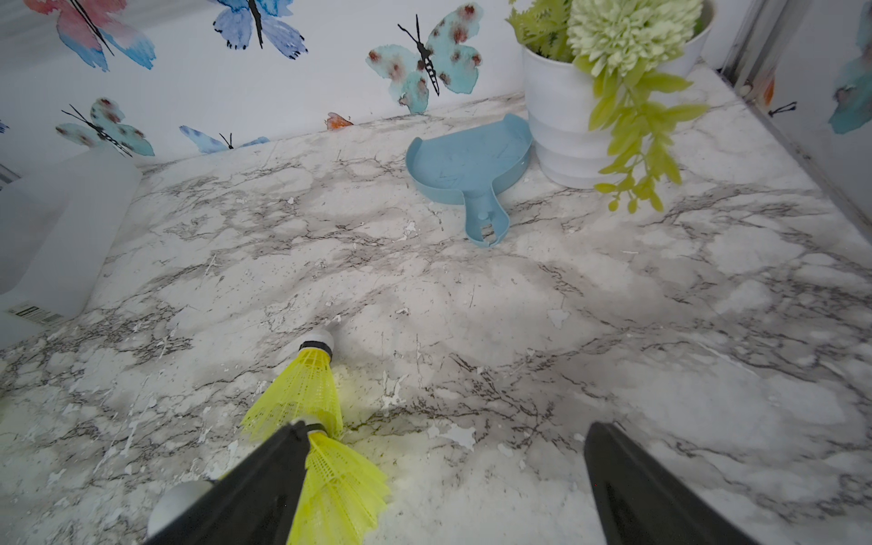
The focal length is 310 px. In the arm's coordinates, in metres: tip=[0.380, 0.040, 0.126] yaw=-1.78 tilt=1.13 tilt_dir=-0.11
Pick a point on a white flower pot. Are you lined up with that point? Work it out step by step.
White flower pot: at (558, 87)
Going straight down, the gripper lands at: (477, 483)
Gap right in the picture ≈ 0.084 m
Gap up in the picture ≈ 0.215 m
Picture right, in the arm's axes = (cos(yaw), sin(yaw)) = (cos(-1.78), sin(-1.78)) = (-0.208, -0.978)
Picture up, in the arm's axes = (-sin(yaw), cos(yaw)) = (0.978, -0.208)
Move = gap right · picture right + gap up · picture up = 0.084 · (-0.208, -0.978) + 0.215 · (0.978, -0.208) = (0.193, -0.127) m
Target = tip + move = (0.380, 0.040) + (0.193, -0.127) = (0.573, -0.087) m
Distance to move = √(0.193² + (-0.127)²) = 0.231 m
Lined up (within 0.02 m)? 0.231 ≥ 0.02, so no
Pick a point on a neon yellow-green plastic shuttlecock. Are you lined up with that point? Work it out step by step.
Neon yellow-green plastic shuttlecock: at (301, 394)
Going straight down, the gripper lands at: (477, 483)
Gap right in the picture ≈ -0.104 m
Gap up in the picture ≈ 0.040 m
Picture right, in the arm's axes = (cos(yaw), sin(yaw)) = (cos(-1.78), sin(-1.78)) = (-0.208, -0.978)
Picture up, in the arm's axes = (-sin(yaw), cos(yaw)) = (0.978, -0.208)
Move = gap right · picture right + gap up · picture up = -0.104 · (-0.208, -0.978) + 0.040 · (0.978, -0.208) = (0.061, 0.093) m
Target = tip + move = (0.380, 0.040) + (0.061, 0.093) = (0.441, 0.133) m
Distance to move = √(0.061² + 0.093²) = 0.111 m
Lined up (within 0.02 m)? 0.111 ≥ 0.02, so no
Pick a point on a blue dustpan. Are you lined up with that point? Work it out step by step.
Blue dustpan: at (464, 165)
Going straight down, the gripper lands at: (477, 483)
Gap right in the picture ≈ 0.007 m, ignoring height (the point only appears left of the landing spot because of the viewpoint)
Gap up in the picture ≈ 0.276 m
Picture right, in the arm's axes = (cos(yaw), sin(yaw)) = (cos(-1.78), sin(-1.78)) = (-0.208, -0.978)
Picture up, in the arm's axes = (-sin(yaw), cos(yaw)) = (0.978, -0.208)
Move = gap right · picture right + gap up · picture up = 0.007 · (-0.208, -0.978) + 0.276 · (0.978, -0.208) = (0.268, -0.064) m
Target = tip + move = (0.380, 0.040) + (0.268, -0.064) = (0.648, -0.024) m
Distance to move = √(0.268² + (-0.064)²) = 0.276 m
Lined up (within 0.02 m)? 0.276 ≥ 0.02, so no
